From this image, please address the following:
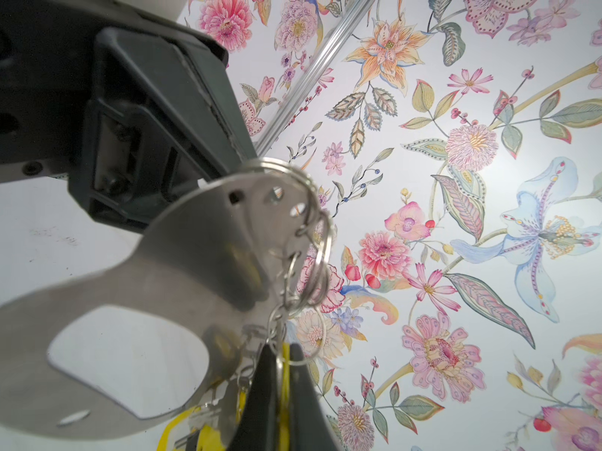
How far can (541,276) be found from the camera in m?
0.498

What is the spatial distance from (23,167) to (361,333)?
0.674 metres

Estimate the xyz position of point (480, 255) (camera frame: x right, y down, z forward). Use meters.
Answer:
(0.358, 0.054, 0.547)

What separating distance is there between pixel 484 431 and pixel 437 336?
0.509 feet

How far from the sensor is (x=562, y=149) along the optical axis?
501 millimetres

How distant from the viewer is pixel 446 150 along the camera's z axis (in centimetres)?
59.8

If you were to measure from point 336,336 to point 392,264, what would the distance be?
0.748 feet

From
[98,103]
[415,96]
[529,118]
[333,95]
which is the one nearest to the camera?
[98,103]

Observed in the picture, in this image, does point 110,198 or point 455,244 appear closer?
point 110,198

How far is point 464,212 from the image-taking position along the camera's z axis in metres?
0.567

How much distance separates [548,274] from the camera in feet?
1.622

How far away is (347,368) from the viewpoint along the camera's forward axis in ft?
2.145

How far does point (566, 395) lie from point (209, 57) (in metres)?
0.679

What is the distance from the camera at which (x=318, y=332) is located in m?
0.699

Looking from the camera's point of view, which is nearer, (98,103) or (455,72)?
(98,103)

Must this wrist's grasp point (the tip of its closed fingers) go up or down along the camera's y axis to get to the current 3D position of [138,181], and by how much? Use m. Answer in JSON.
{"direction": "up", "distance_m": 0.061}

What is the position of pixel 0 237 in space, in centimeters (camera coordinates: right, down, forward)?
(-48.8, 2.0, 36.7)

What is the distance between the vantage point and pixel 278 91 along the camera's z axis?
30.59 inches

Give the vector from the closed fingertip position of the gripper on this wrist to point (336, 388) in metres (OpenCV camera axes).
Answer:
(0.093, 0.334, 0.562)

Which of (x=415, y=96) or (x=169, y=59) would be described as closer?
(x=169, y=59)

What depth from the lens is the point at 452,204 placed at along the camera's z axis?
0.581 m

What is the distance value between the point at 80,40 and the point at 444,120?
2.273ft

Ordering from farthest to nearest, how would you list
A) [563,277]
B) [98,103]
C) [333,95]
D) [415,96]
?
[333,95] → [415,96] → [563,277] → [98,103]

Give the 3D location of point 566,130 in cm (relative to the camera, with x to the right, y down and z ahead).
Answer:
(48.3, -16.3, 50.1)

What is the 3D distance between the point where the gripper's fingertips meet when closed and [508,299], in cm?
58.4

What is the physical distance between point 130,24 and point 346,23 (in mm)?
859

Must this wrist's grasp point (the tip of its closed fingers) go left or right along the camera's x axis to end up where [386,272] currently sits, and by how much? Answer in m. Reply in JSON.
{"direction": "right", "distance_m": 0.211}
